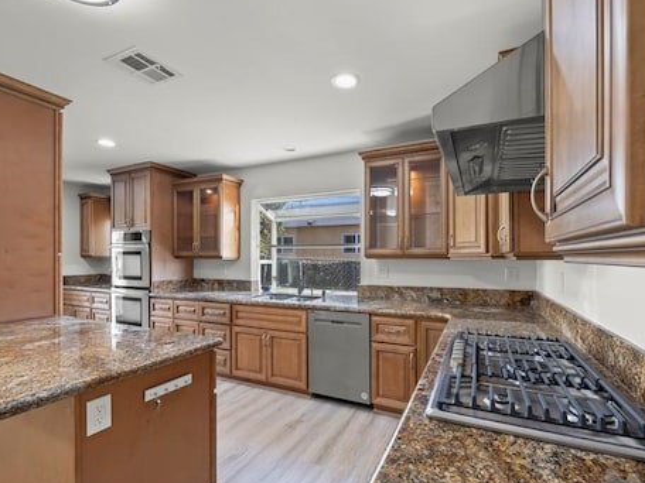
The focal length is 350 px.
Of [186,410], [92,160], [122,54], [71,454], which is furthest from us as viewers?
[92,160]

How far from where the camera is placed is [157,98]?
2.53 meters

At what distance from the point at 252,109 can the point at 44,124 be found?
1308 mm

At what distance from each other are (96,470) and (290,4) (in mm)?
1982

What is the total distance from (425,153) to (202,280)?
3.16 metres

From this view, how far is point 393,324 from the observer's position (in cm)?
270

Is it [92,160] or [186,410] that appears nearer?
[186,410]

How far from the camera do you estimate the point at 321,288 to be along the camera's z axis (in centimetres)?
378

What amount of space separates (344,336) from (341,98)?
72.6 inches

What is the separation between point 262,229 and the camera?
4301 millimetres

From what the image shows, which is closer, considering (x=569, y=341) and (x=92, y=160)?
(x=569, y=341)

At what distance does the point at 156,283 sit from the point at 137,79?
248 centimetres

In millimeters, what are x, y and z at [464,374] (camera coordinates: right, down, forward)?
(481, 451, 1120)

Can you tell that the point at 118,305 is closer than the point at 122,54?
No

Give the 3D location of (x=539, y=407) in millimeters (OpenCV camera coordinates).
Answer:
(570, 436, 857)

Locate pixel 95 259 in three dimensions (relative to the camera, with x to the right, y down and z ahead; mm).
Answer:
(-3576, 308, 5731)

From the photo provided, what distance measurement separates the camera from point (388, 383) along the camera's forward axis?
8.80 feet

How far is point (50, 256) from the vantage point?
234 centimetres

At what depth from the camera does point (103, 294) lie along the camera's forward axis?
4.52m

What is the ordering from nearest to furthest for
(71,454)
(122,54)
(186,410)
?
(71,454), (186,410), (122,54)

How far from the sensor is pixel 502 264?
114 inches

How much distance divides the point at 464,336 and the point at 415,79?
5.18ft

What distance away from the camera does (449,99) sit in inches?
42.5
